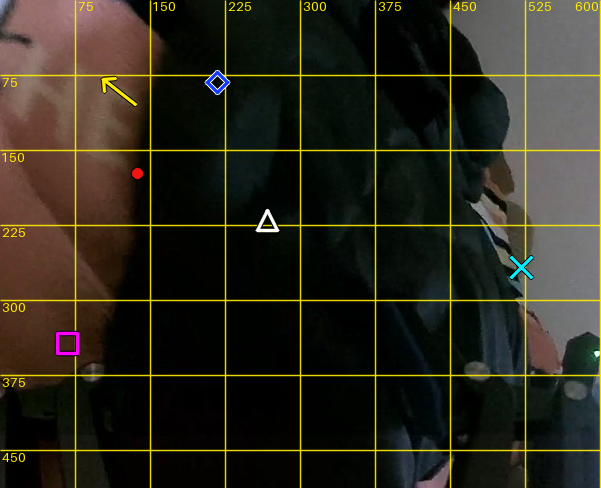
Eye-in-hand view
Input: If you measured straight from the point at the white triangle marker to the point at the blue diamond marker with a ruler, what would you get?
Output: About 2.0 inches
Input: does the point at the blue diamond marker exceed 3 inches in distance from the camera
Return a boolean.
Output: True
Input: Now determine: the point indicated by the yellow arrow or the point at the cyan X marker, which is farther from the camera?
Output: The point at the cyan X marker
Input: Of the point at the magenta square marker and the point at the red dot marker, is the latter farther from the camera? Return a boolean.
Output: True
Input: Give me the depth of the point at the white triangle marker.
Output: About 4.5 inches
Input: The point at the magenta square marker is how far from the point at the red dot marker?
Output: About 2.1 inches
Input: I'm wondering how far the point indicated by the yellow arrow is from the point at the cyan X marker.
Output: About 46.3 inches
